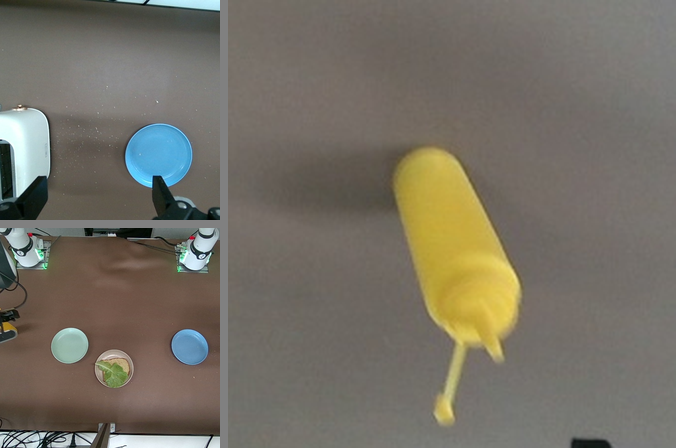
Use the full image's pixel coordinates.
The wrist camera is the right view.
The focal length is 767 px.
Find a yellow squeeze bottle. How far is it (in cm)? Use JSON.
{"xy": [455, 243], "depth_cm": 39.3}
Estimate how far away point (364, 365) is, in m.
0.570
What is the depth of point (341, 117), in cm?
47.6
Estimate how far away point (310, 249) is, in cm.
51.7
